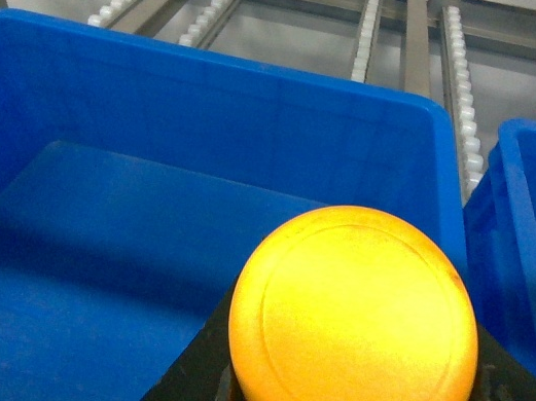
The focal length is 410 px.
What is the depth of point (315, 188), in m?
0.432
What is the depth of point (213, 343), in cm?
6.7
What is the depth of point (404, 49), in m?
0.710
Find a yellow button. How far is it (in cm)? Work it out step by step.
Pixel: (352, 310)
Edges: (230, 303), (470, 303)
Size in the image = 470 - 230 = 240 px
Actual size ≈ 4.0 cm
Depth = focal length × actual size / size in the image = 410 × 4.0 / 240 = 6.8 cm
